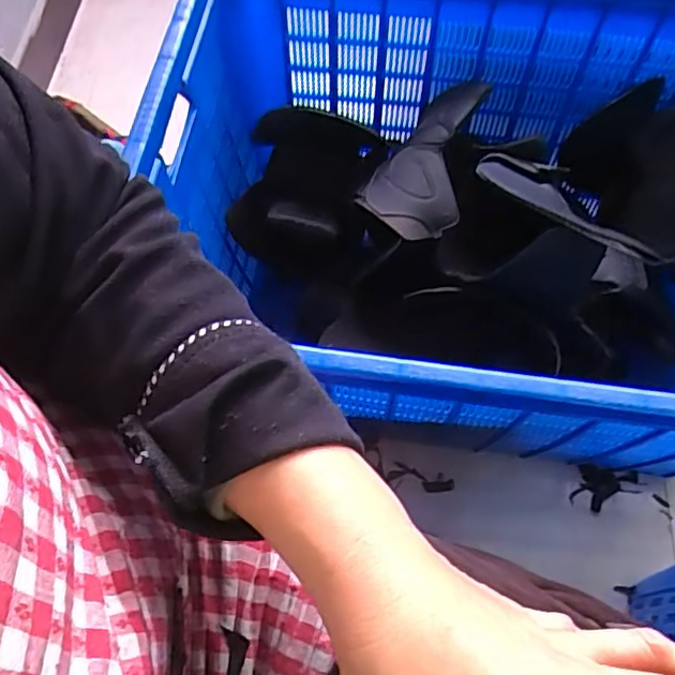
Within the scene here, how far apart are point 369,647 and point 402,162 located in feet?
2.06

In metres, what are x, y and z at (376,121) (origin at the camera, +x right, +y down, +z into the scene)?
(0.057, -0.316, 0.910)

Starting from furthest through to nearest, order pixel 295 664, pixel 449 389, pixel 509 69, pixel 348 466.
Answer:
pixel 509 69
pixel 449 389
pixel 295 664
pixel 348 466

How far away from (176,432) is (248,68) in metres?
0.72

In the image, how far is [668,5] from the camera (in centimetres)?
75.2

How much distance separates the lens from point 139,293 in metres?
0.27

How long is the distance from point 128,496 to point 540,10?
0.74m

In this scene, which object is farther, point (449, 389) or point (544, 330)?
point (544, 330)

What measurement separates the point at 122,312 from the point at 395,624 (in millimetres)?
169

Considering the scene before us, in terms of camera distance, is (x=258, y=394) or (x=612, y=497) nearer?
(x=258, y=394)

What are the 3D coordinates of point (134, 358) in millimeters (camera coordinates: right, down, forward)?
(-88, 9, 270)

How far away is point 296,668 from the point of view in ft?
1.08

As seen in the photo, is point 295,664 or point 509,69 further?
point 509,69

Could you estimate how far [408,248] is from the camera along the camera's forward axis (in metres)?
0.71

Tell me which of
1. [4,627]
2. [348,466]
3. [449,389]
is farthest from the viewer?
[449,389]

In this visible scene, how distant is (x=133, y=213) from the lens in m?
0.30

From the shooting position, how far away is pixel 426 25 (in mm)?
764

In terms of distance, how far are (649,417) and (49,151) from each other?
0.45 metres

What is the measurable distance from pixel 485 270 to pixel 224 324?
441 mm

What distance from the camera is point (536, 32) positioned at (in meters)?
0.76

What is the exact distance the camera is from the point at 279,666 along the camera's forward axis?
0.33m

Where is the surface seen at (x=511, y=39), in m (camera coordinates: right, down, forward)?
(0.216, -0.369, 0.771)

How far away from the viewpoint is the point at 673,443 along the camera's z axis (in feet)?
2.05
